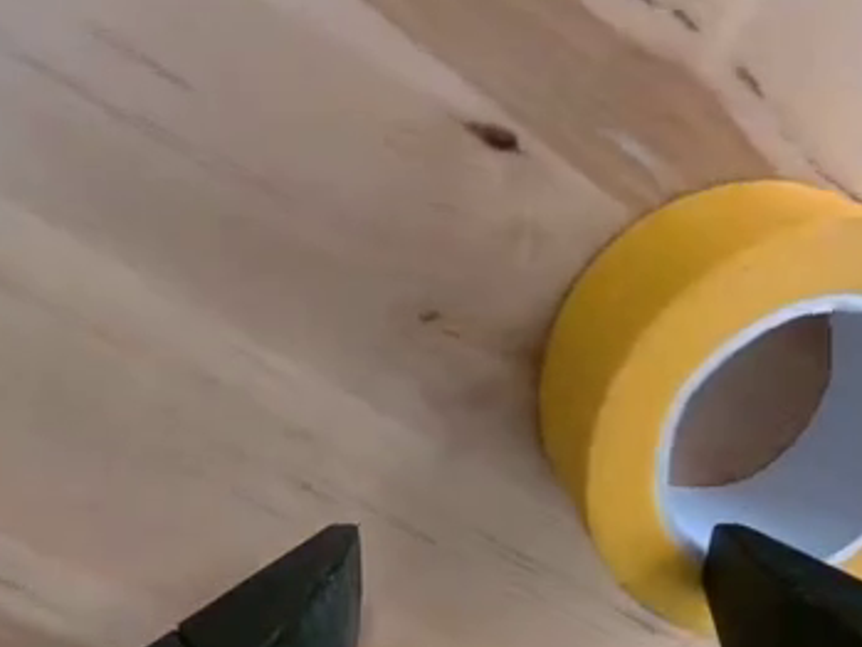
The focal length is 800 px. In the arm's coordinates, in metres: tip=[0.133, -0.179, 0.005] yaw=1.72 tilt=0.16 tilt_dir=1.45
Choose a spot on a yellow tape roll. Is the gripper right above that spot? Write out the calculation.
Yellow tape roll: pixel (781, 418)
Where the gripper would land: (517, 478)
Error right in the picture: about 0.045 m
Error up in the picture: about 0.007 m
Picture right, in the arm's axes = (cos(yaw), sin(yaw)) = (cos(1.72), sin(1.72)) = (-0.149, 0.989)
Picture up, in the arm's axes = (-sin(yaw), cos(yaw)) = (-0.989, -0.149)
Move = error right * picture right + error up * picture up = 0.045 * (-0.149, 0.989) + 0.007 * (-0.989, -0.149) = (-0.014, 0.043) m
New position = tip + move = (0.133, -0.179) + (-0.014, 0.043) = (0.119, -0.136) m
Length of the move = sqrt((-0.014)^2 + 0.043^2) = 0.045 m
Lined up (within 0.02 m)? 0.045 >= 0.02, so no
